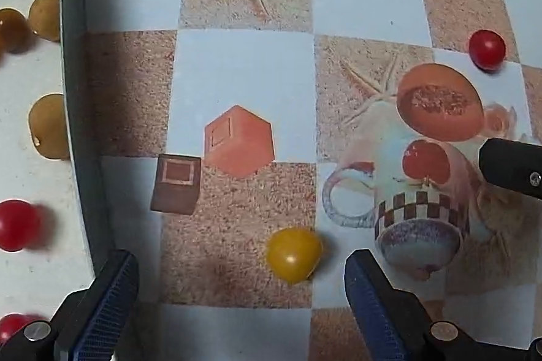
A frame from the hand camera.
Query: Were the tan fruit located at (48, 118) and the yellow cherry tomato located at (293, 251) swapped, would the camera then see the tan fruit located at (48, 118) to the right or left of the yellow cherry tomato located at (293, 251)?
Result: right
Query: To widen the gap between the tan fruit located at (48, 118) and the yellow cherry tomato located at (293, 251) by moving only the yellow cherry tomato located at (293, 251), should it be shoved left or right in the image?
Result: right
